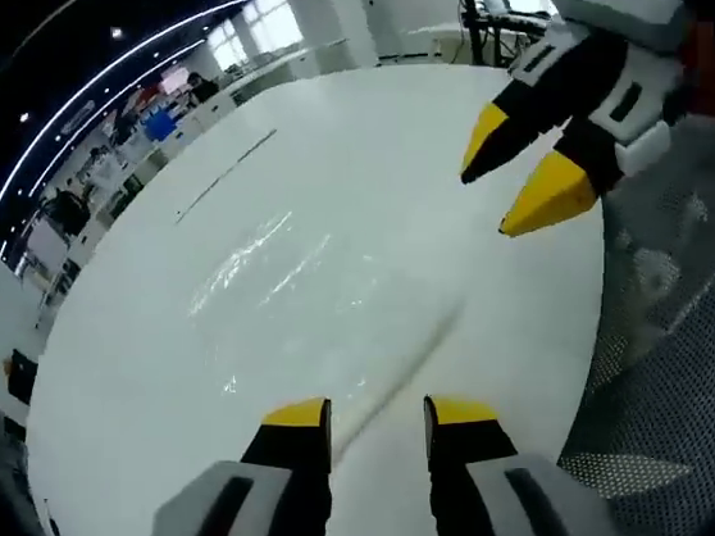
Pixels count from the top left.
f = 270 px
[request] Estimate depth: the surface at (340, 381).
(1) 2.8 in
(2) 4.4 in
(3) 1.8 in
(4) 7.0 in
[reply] (4)
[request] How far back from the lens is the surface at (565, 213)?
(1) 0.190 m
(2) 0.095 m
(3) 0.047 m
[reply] (2)
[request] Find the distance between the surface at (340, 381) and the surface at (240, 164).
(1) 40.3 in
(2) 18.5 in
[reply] (2)
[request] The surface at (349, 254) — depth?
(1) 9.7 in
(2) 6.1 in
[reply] (1)
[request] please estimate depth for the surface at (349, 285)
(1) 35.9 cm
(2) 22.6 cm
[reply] (2)
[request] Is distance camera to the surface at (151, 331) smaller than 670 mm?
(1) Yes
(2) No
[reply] (1)
